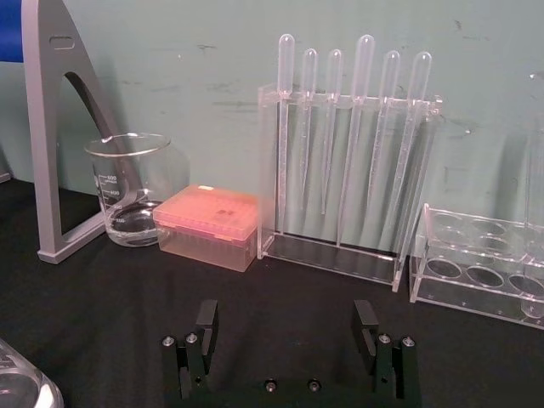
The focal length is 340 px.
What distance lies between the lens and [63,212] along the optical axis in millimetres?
471

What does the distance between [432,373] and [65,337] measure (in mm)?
298

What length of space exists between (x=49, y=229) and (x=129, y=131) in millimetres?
166

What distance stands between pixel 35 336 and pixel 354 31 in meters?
0.392

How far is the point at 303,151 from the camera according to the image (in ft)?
1.232

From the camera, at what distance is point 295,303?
1.055 ft

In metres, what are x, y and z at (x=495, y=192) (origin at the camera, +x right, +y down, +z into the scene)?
(0.228, -0.012, 0.334)

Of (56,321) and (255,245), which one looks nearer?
(56,321)

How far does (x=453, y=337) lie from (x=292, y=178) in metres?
0.224

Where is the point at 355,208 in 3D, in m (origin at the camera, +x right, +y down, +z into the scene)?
(0.098, 0.005, 0.384)

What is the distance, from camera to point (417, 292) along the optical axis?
0.326 meters

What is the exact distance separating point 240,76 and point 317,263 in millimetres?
226

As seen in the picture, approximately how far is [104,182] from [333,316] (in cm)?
27.6

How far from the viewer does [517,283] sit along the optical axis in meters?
0.312

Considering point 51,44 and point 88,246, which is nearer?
point 51,44

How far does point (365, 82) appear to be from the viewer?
0.323 m

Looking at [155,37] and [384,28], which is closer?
[384,28]

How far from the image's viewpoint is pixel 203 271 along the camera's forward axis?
14.23 inches

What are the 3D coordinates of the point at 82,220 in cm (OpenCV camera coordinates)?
(-25.4, 2.2, 45.2)

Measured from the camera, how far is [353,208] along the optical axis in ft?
1.266

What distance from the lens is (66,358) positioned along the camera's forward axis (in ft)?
0.856
